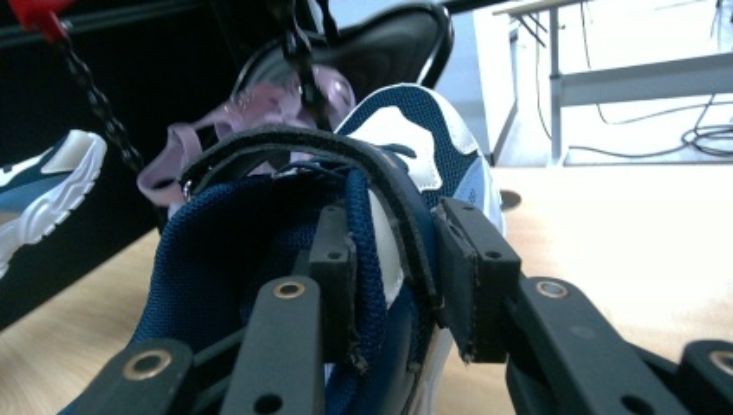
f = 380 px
### Find the real distance, not the image one, between the spot at pixel [234, 106] and the spot at pixel [673, 82]. (Unit: mm)
1645

### What distance is the spot at pixel [554, 293] from the camera at? (Unit: mm)
69

### Tell me the distance between the spot at pixel [554, 293] and the spot at pixel [517, 61]. (Unit: mm)
2497

### how far away is the spot at pixel [683, 256] from the camera in this shot
(Unit: mm)
306

### Can you tell how far the spot at pixel [305, 66] is from the camera? (Unit: mm)
207

### The spot at pixel [495, 234] or the spot at pixel [673, 82]: which one is farther away from the camera?
spot at pixel [673, 82]

